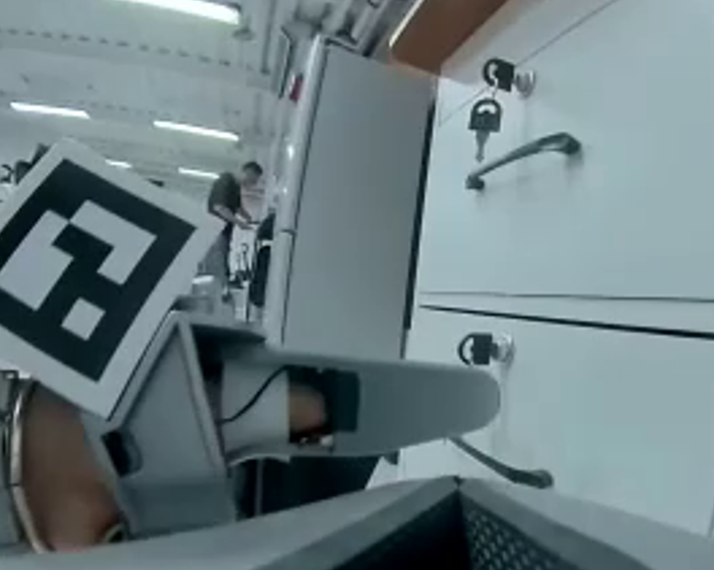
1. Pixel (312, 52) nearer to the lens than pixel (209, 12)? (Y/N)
Y
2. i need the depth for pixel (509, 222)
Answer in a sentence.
I'd say 10.1in.
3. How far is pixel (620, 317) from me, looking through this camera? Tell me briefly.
Approximately 6.3in.
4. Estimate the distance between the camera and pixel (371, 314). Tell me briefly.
67.5in or so.
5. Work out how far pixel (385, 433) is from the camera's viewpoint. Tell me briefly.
Approximately 5.4in.
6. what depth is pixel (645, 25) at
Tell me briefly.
Estimated at 6.0in.
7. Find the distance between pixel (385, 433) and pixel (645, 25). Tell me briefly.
Best guess: 9.1in.
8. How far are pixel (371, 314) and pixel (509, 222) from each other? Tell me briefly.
Approximately 57.8in.
